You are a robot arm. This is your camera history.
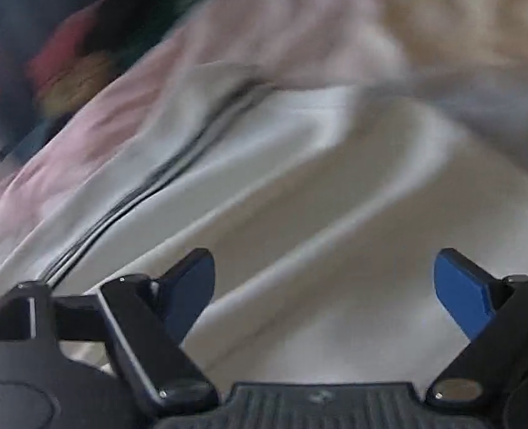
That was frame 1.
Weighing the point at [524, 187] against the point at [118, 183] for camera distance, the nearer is the point at [524, 187].
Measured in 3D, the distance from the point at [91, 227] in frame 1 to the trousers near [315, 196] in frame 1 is 25.0 cm.
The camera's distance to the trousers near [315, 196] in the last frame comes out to 31.1 cm.
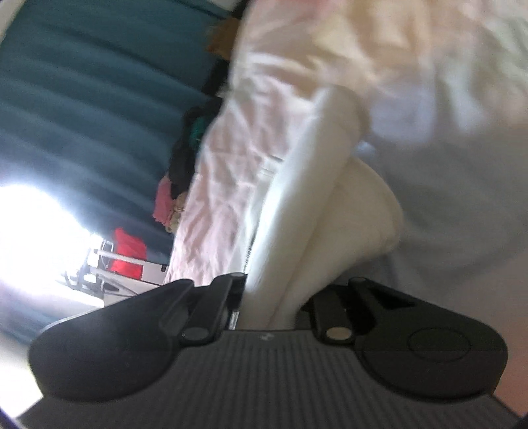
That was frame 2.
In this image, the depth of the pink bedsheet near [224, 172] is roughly 45.0 cm.
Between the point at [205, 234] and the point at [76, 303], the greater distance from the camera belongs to the point at [76, 303].
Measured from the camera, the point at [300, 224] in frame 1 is 30.6 cm away.
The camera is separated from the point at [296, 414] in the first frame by 5.8 cm.
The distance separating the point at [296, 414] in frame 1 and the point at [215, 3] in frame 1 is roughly 60.3 cm.
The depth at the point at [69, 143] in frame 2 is 114.2 cm.
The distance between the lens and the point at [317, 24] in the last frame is 33.9 cm.
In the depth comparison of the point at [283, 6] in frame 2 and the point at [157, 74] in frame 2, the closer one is the point at [283, 6] in frame 2.
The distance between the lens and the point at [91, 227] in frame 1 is 44.8 cm.
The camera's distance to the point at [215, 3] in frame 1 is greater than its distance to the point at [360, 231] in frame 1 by 29.8 cm.
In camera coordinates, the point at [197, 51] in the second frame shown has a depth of 134.3 cm.
